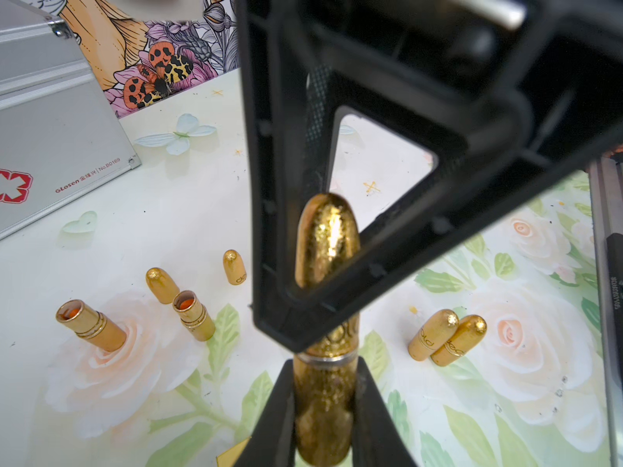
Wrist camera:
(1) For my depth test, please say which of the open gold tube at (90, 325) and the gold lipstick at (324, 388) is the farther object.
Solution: The open gold tube is deeper.
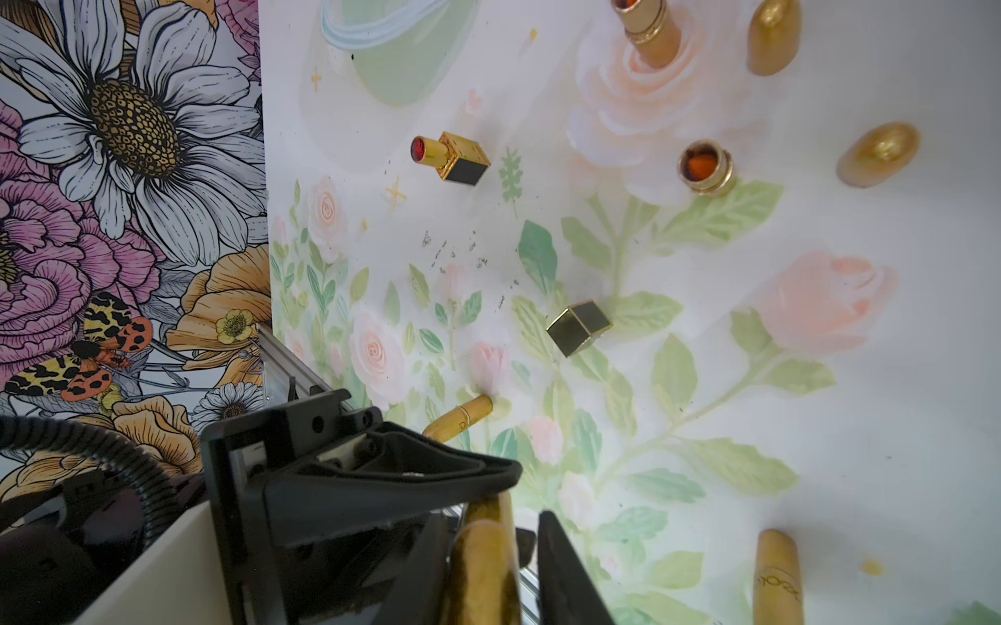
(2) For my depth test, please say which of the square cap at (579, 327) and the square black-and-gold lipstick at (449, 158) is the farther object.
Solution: The square black-and-gold lipstick is deeper.
